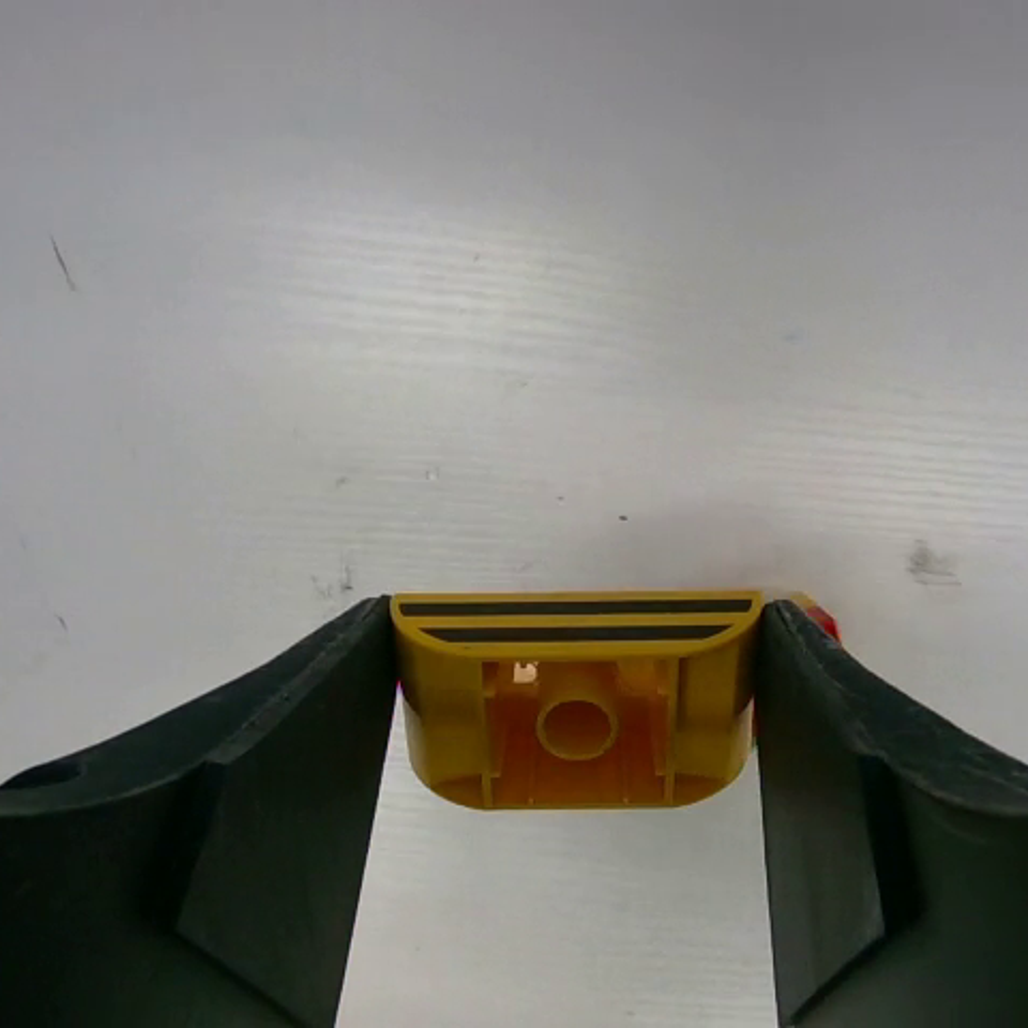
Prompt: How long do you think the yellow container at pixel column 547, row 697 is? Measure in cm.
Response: approx. 5.5 cm

